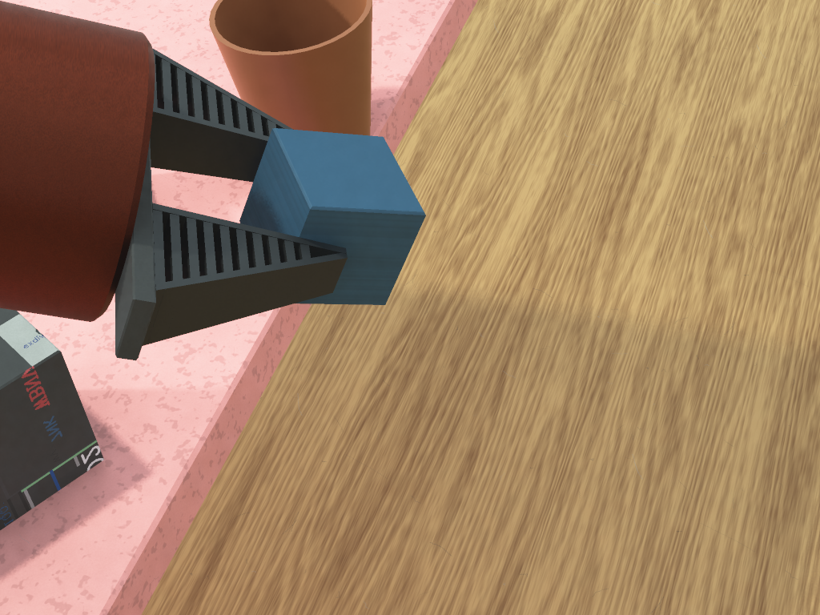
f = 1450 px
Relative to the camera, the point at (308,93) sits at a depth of 756 mm.
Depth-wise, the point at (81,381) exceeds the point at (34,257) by 327 mm.
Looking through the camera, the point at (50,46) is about 382 mm away.
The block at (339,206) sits 415 mm from the camera.
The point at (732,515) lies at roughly 1471 mm from the camera.
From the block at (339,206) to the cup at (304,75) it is 345 mm.
